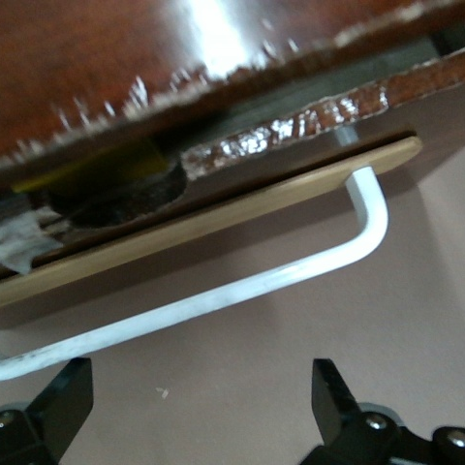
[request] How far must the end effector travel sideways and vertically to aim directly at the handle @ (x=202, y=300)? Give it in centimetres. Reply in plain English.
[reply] 0.2 centimeters to the right and 4.1 centimeters up, then it's aligned.
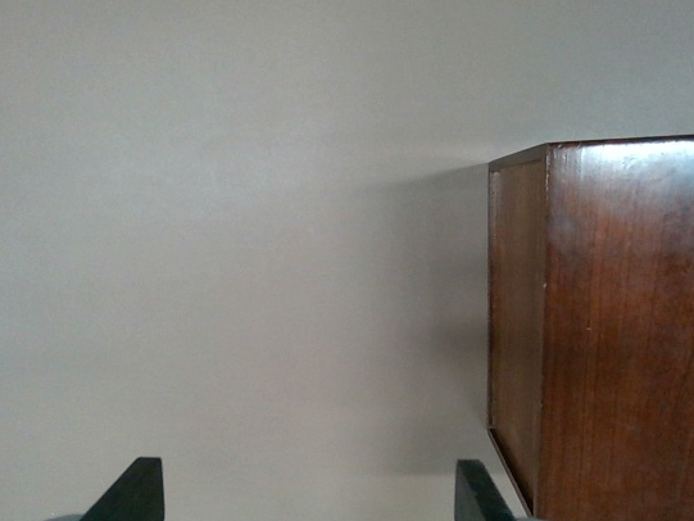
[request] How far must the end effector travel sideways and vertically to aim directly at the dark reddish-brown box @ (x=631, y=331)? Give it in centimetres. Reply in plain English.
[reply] 25.1 centimeters to the right and 1.3 centimeters up, then it's aligned.
